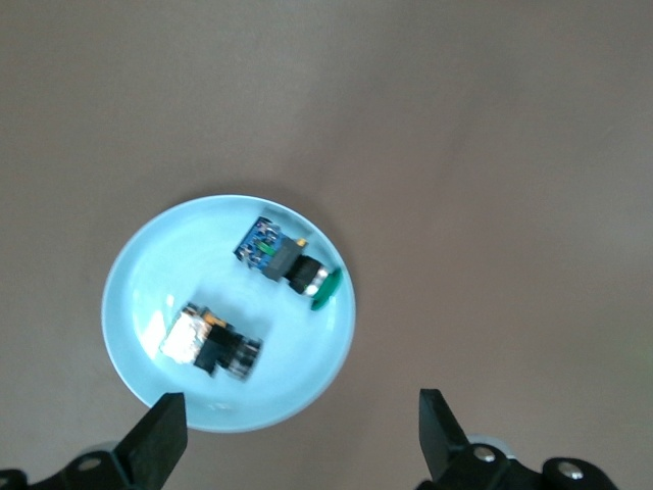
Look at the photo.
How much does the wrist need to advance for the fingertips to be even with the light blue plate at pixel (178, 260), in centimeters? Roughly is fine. 14 cm
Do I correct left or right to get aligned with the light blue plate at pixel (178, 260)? Left
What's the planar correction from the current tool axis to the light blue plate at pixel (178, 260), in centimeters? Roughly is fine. Left 11 cm, up 4 cm
